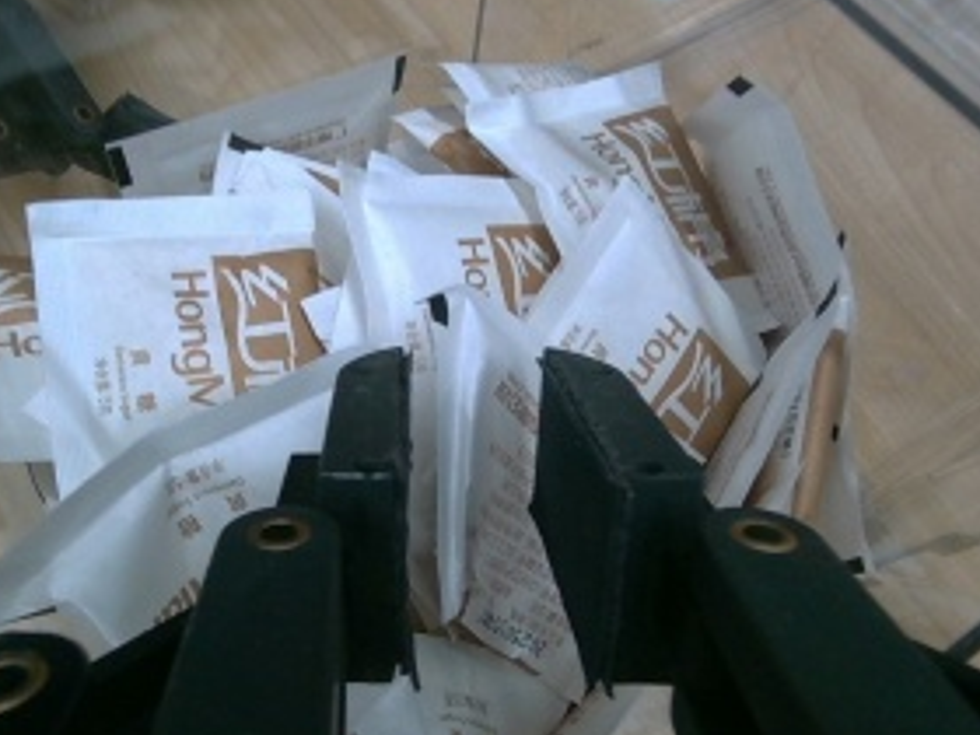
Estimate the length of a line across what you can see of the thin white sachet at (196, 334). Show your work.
Physical size: about 4.3 cm
Endpoints: (48, 348), (306, 324)
Size in pixels = sqrt((306 - 48)^2 + (348 - 324)^2) = 259 px
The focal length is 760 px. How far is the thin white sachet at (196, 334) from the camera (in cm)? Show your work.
Depth = focal length * physical size / size in pixels = 760 * 4.3 / 259 = 12.6 cm
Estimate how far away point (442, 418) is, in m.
0.093
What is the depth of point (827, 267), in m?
0.133
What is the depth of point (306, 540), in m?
0.068
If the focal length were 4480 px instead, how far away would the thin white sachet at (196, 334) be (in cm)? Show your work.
Depth = focal length * physical size / size in pixels = 4480 * 4.3 / 259 = 74.4 cm
